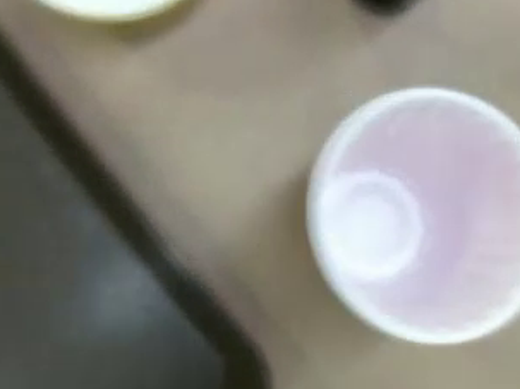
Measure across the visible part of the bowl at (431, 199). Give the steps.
Physical size ≈ 9.7 cm
Edges: (432, 88), (432, 343)
Size in pixels = 343 − 88 = 255 px
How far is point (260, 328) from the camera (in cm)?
32.3
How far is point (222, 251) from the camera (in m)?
0.320
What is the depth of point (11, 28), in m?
0.305
